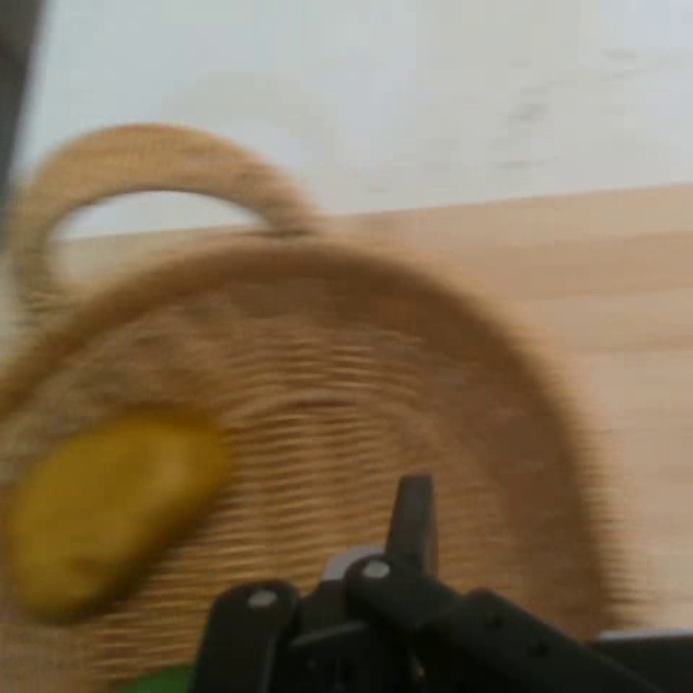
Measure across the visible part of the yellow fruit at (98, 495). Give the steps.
Real size: about 5.3 cm
Endpoints: (54, 451), (158, 555)
Size in pixels = sqrt((158 - 54)^2 + (555 - 451)^2) = 147 px
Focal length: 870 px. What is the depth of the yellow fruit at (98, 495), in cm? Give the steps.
Distance from the camera = focal length * real size / size in pixels = 870 * 5.3 / 147 = 31.4 cm
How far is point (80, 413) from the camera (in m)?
0.335
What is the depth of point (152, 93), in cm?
41.8
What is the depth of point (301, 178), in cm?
39.2
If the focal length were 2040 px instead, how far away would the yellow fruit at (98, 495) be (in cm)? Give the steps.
Distance from the camera = focal length * real size / size in pixels = 2040 * 5.3 / 147 = 73.6 cm
